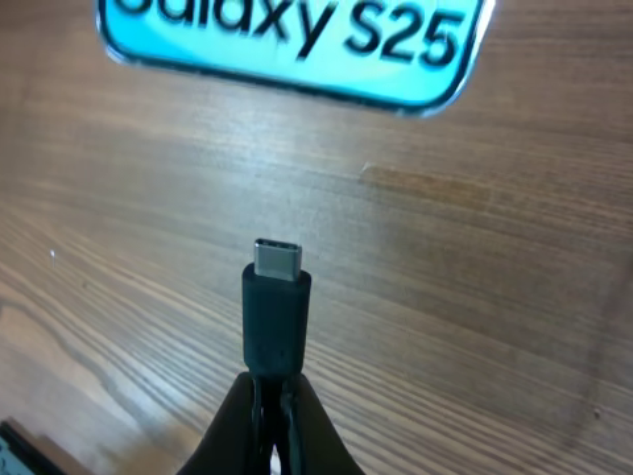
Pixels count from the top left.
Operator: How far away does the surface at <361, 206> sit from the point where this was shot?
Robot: Roughly 31.9 cm
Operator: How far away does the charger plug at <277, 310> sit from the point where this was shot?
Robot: Roughly 8.2 cm
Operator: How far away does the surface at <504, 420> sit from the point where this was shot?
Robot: Roughly 27.0 cm
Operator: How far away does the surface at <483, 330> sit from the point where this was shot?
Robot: Roughly 28.0 cm
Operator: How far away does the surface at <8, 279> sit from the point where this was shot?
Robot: Roughly 47.4 cm
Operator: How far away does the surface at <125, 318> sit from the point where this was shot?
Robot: Roughly 39.5 cm
